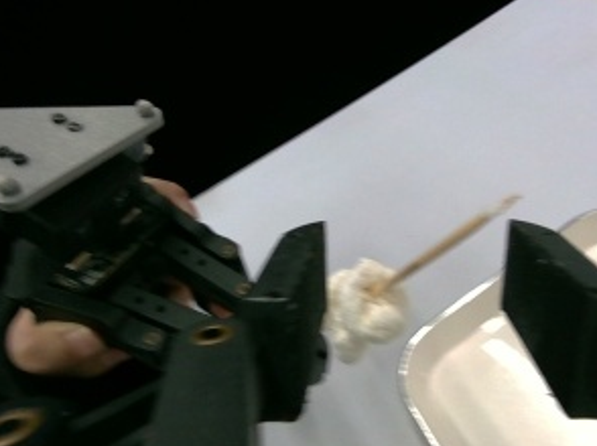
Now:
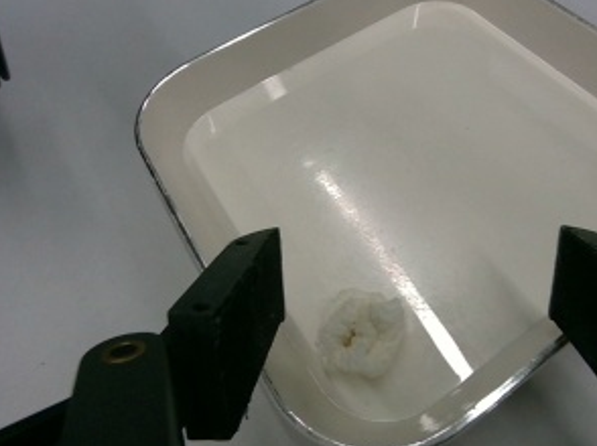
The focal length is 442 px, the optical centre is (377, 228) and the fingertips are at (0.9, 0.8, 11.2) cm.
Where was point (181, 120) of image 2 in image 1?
[427, 366]
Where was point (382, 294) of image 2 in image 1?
out of view
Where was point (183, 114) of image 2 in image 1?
[428, 361]
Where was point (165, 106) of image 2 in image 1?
[417, 358]
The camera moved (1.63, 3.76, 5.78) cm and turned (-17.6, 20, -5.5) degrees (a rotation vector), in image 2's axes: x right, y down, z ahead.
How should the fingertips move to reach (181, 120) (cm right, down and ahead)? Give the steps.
Same point in image 1: (427, 366)
Lens distortion: small
Corrected for the turn = (427, 366) rotated by (17.6, -20, 5.5) degrees = (264, 223)
Shift in y = 223 − 120 = 103 px
Pixels from centre = 223 − 228 = -5 px
Depth = (focal length × move down − pixels from centre × move ahead) ÷ shift = (442 × 3.76 − (-5) × 5.78) ÷ 103 = (1661.92 − (-28.9)) ÷ 103 = 1690.82 ÷ 103 = 16.4 cm
Right of the camera = (x − centre x) × depth ÷ focal length = (181 − 377) × 16.4 ÷ 442 = -7.3 cm
Down from the camera = (y − centre y) × depth ÷ focal length = (120 − 228) × 16.4 ÷ 442 = -4.0 cm
From the fingertips = (right, down, depth) − fingertips = (-7.3, -4.0, 16.4) − (0.9, 0.8, 11.2) = (-8.2, -4.8, 5.2) cm
Would closing now pinch that exact spot? no
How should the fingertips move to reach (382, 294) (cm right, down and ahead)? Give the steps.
Same point in image 1: out of view, so can't triangulate
Estimated depth ≈ 12.7 cm
Right of the camera = (x − centre x) × depth ÷ focal length = (382 − 377) × 12.7 ÷ 442 = 0.1 cm
Down from the camera = (y − centre y) × depth ÷ focal length = (294 − 228) × 12.7 ÷ 442 = 1.9 cm
From the fingertips = (right, down, depth) − fingertips = (0.1, 1.9, 12.7) − (0.9, 0.8, 11.2) = (-0.8, 1.1, 1.5) cm
Would closing now pinch that exact spot? maybe
